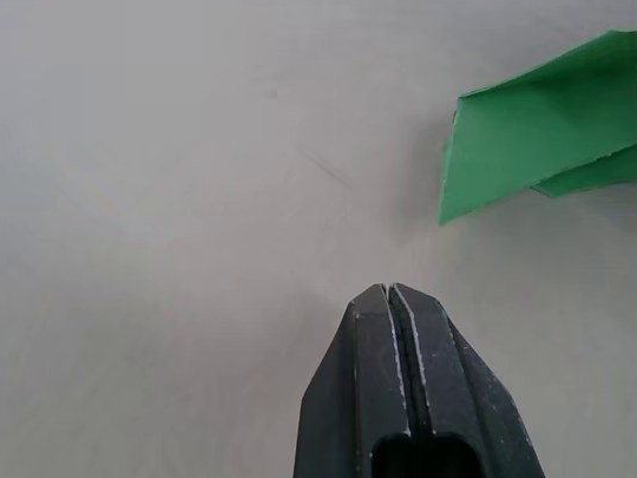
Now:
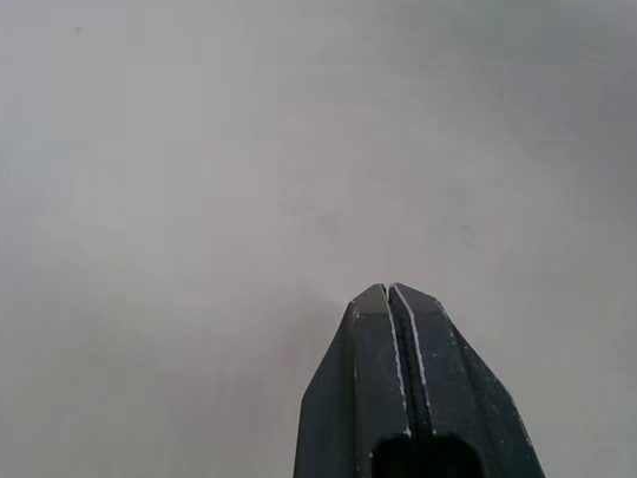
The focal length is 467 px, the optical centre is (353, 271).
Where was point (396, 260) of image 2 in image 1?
[403, 205]
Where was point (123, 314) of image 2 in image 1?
[157, 245]
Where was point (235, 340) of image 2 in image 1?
[257, 270]
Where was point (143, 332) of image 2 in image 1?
[175, 261]
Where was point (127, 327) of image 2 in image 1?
[162, 256]
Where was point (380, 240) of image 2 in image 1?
[389, 187]
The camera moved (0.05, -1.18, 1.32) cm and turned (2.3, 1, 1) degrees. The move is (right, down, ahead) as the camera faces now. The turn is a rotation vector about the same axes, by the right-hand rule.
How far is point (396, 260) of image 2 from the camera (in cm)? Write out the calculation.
Match in image 1: (403, 205)
Lens distortion: small
Without the rotation = (403, 205) rotated by (-2.3, -1, -1) degrees = (394, 223)
Parallax in y = 223 - 260 = -37 px
Pixels from centre = 223 - 271 = -48 px
Depth = (focal length * move down - pixels from centre * move ahead) / parallax = (467 * (-1.18) - (-48) * 1.32) / (-37) = (-551.06 - (-63.36)) / (-37) = -487.7 / (-37) = 13.2 cm
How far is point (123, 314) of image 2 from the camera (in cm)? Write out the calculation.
Match in image 1: (157, 245)
Lens distortion: small
Without the rotation = (157, 245) rotated by (-2.3, -1, -1) degrees = (147, 267)
Parallax in y = 267 - 314 = -47 px
Pixels from centre = 267 - 271 = -4 px
Depth = (focal length * move down - pixels from centre * move ahead) / parallax = (467 * (-1.18) - (-4) * 1.32) / (-47) = (-551.06 - (-5.28)) / (-47) = -545.78 / (-47) = 11.6 cm
